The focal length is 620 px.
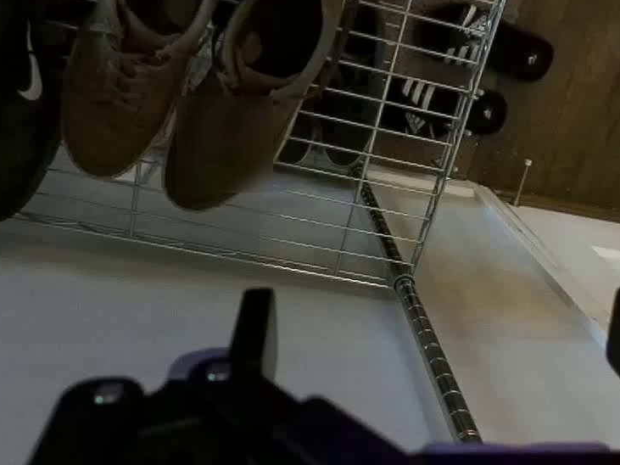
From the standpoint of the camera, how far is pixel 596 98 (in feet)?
4.421

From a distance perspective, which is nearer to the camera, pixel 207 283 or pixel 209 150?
pixel 209 150

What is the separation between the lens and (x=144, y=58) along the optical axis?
21.96 inches

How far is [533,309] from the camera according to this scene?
2.815 feet

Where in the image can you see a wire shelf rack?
(416,120)

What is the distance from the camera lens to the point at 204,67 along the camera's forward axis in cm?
60.8

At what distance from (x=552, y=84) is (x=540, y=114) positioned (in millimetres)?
65

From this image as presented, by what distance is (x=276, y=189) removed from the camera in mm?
1001

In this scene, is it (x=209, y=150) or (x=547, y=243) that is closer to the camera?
(x=209, y=150)

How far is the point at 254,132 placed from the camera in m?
0.605

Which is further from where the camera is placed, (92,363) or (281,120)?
(281,120)

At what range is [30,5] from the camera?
1.773 ft

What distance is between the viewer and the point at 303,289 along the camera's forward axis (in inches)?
29.14

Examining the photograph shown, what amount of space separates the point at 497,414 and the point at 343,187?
0.607 m

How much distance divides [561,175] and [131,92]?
1.113m

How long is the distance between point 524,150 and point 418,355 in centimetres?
86.1

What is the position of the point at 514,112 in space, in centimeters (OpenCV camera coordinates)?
(44.3, -26.0, 134.6)

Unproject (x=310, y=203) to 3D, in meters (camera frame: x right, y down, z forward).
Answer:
(0.000, -0.047, 1.019)
